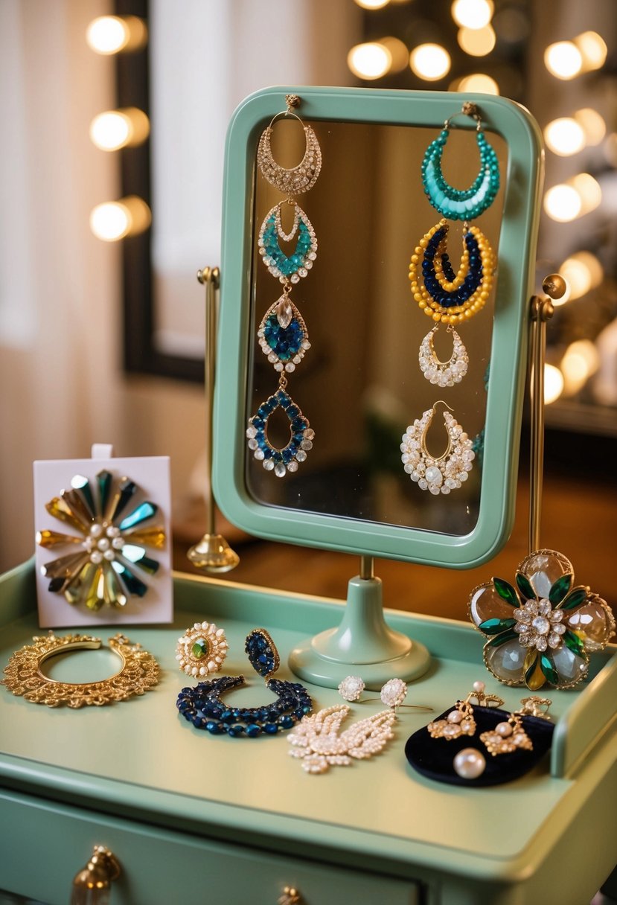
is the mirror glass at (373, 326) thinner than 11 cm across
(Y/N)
N
